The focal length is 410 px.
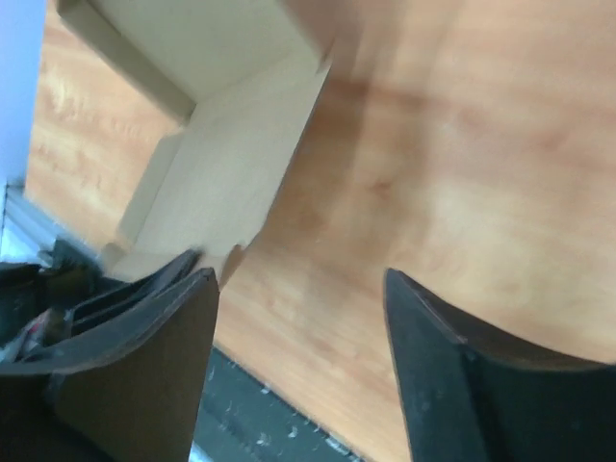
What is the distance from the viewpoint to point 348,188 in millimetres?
318

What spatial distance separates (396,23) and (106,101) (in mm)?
384

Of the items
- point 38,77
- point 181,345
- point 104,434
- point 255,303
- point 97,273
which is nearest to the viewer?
point 104,434

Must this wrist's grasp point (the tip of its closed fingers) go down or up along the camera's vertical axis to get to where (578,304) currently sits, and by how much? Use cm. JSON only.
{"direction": "down", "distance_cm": 2.5}

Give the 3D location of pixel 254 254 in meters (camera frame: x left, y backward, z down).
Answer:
(0.049, -0.377, 0.021)

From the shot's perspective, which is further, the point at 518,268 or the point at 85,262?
the point at 85,262

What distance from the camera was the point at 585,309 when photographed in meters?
0.23

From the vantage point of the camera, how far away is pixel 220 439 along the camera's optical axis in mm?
406

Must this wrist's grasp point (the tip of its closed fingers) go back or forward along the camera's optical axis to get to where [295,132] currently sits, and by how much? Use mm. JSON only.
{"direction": "forward", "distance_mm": 106}

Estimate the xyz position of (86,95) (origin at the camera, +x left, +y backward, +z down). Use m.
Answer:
(0.294, -0.537, -0.179)

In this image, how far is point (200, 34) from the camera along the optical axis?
0.31 meters

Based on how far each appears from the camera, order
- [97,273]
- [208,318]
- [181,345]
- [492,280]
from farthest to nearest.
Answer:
1. [97,273]
2. [492,280]
3. [208,318]
4. [181,345]

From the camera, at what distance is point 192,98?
39.4 cm

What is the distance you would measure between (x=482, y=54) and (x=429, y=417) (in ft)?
0.78

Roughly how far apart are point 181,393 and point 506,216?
0.729ft

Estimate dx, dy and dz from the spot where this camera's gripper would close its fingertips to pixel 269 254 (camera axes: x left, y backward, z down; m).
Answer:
(0.026, -0.218, 0.004)

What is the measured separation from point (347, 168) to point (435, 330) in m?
0.24

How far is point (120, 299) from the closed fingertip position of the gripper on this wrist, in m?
0.14

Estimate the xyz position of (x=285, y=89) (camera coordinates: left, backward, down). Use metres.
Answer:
(0.016, -0.296, -0.102)

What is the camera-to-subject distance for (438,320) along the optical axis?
3.72 inches

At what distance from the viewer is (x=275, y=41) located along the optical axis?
29.0 centimetres

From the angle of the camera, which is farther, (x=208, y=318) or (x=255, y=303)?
(x=255, y=303)

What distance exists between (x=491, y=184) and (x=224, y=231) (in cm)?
16.9

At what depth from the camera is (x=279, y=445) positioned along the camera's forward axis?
1.203 ft

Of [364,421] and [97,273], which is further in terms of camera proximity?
[97,273]

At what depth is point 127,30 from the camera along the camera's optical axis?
1.099ft

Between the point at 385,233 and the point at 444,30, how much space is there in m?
0.14
